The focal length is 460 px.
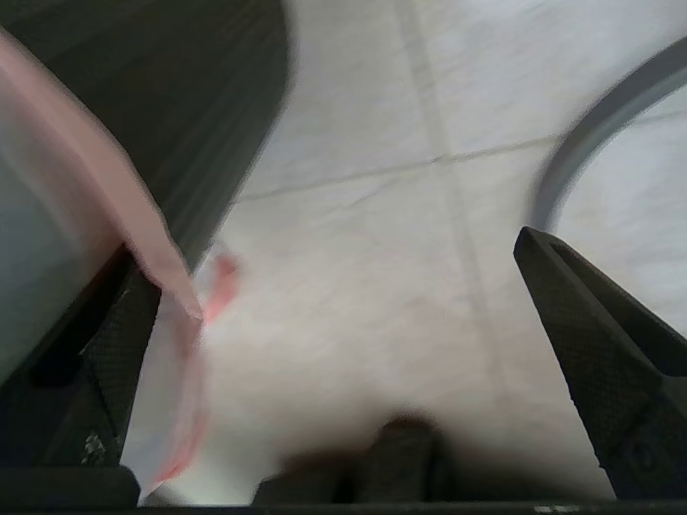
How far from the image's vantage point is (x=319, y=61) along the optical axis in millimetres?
269

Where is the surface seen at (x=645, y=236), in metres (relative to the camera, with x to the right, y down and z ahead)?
(0.184, -0.013, 0.296)

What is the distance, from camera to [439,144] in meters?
0.286

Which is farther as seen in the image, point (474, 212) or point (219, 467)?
point (219, 467)

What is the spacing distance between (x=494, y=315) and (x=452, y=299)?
35 mm

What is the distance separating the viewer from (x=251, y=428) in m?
0.610

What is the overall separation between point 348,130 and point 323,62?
0.044 m

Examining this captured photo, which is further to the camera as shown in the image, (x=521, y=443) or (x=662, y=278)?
(x=521, y=443)

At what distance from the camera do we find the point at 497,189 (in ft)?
0.974

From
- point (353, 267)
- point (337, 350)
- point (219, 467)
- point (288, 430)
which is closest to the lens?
point (353, 267)

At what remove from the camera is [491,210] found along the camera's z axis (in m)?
0.308

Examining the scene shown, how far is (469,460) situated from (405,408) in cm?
11.4

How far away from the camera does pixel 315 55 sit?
0.876 ft

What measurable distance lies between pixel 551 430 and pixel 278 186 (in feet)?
1.142

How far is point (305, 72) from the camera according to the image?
0.275 meters

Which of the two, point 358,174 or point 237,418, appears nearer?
point 358,174

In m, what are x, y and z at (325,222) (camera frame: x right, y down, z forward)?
(-0.014, -0.026, 0.344)

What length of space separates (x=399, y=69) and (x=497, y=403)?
1.063 ft

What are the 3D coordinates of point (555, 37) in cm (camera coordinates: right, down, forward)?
(10.4, -10.9, 23.6)

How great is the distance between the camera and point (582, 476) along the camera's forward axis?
49.5cm

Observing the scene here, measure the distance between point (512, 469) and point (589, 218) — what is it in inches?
13.38

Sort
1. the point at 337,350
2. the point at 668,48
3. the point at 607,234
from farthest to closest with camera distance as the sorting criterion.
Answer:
1. the point at 337,350
2. the point at 607,234
3. the point at 668,48

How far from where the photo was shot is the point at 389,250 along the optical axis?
347mm
